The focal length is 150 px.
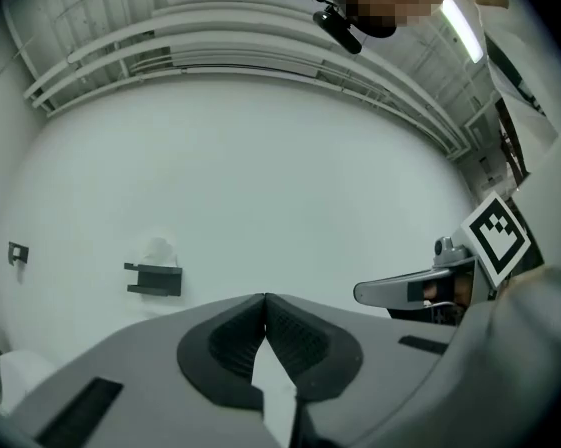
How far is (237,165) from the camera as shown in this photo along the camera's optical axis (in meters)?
0.625

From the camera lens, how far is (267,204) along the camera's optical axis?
0.602 meters

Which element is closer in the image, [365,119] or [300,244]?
[300,244]

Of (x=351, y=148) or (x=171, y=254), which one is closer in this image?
(x=171, y=254)

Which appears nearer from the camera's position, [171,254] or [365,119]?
[171,254]

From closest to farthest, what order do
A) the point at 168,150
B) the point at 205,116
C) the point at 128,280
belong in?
the point at 128,280 < the point at 168,150 < the point at 205,116

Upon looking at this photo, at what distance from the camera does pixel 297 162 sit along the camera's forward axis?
72.2cm

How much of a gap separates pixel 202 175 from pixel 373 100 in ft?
5.830

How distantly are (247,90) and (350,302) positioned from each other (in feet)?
4.668

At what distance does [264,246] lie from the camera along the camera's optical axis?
54.7 cm

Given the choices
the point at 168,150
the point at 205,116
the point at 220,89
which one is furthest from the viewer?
the point at 220,89

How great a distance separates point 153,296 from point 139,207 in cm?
35.3

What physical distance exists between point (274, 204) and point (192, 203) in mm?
327

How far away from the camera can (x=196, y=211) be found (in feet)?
1.693

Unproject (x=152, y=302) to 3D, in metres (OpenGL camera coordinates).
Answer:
(-0.432, -0.276, -0.378)

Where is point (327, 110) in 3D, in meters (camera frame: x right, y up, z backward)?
(0.387, 0.883, -1.003)

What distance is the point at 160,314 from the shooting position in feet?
1.231

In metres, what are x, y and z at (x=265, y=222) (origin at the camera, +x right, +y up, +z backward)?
(-0.057, 0.006, -0.577)

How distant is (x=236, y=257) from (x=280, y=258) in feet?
0.524

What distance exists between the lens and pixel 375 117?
124.8 centimetres

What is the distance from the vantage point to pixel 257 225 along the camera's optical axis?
0.564m

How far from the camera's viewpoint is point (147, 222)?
449 mm

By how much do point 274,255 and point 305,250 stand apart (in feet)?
0.413
